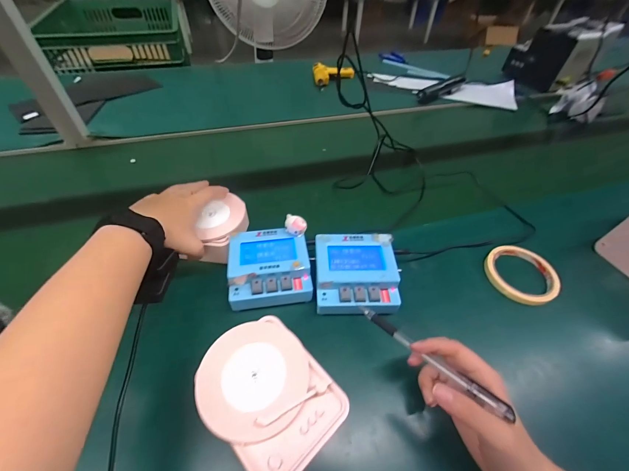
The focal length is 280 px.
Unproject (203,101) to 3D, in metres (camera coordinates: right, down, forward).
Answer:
(-0.344, -0.416, 0.876)

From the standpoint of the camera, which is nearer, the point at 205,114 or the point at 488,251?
the point at 488,251

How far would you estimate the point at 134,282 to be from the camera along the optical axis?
0.835ft

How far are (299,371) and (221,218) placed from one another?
0.243 m

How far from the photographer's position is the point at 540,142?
2.596ft

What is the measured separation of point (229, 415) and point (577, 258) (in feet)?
1.866

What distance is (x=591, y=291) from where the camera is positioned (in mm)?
462

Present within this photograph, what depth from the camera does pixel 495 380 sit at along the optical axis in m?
0.244

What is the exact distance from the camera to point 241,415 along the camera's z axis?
9.65 inches

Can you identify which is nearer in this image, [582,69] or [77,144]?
[77,144]

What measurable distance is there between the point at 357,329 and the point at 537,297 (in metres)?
0.241

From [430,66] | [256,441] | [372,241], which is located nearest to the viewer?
[256,441]

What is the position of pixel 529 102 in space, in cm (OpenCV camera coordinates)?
(62.7, -38.8, 82.2)

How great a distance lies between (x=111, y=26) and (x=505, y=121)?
5.672 ft

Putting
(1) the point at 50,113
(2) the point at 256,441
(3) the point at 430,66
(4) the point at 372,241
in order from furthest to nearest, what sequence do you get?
(3) the point at 430,66
(1) the point at 50,113
(4) the point at 372,241
(2) the point at 256,441

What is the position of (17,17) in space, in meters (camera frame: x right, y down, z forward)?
(-0.476, -0.349, 0.452)

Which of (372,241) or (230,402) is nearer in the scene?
(230,402)

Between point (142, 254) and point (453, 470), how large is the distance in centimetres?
38.7

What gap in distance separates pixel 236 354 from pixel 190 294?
0.468ft

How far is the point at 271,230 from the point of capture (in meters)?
0.390

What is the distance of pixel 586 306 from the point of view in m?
0.481

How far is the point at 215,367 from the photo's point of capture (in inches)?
10.41

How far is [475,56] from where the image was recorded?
116.2cm
